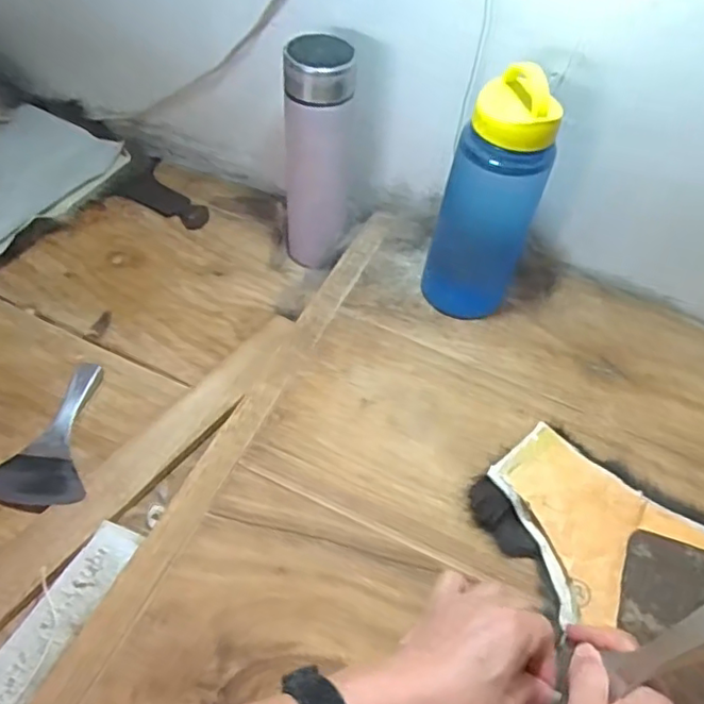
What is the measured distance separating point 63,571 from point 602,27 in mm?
575

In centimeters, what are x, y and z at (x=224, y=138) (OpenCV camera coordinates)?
(-15.2, -25.5, 77.4)

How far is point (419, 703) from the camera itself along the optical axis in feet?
1.136

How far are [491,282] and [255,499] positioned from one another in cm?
29.0

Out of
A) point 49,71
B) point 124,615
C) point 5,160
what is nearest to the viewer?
point 124,615

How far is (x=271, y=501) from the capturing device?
49.7 centimetres

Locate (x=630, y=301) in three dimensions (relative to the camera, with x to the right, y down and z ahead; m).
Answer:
(0.285, -0.052, 0.662)

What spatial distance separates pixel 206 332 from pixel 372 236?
19.9 centimetres

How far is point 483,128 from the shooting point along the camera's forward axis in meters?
0.494

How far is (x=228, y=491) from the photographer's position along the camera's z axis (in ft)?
1.636

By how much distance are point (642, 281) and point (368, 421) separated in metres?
0.334

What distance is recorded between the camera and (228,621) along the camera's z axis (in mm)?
443

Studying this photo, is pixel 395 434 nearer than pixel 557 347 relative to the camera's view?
Yes

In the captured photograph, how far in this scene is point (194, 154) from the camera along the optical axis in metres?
0.808

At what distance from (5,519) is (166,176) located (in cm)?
46.3

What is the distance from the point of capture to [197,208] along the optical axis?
76.3 centimetres

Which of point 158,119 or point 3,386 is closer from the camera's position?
point 3,386

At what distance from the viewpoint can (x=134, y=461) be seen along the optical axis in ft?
1.765

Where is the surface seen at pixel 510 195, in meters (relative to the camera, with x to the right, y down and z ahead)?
(0.131, -0.130, 0.535)

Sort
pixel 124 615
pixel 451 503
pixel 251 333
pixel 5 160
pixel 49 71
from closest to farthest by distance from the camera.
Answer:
pixel 124 615
pixel 451 503
pixel 251 333
pixel 5 160
pixel 49 71

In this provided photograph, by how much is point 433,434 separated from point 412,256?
0.208m

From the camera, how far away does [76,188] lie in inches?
30.47

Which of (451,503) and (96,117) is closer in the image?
(451,503)
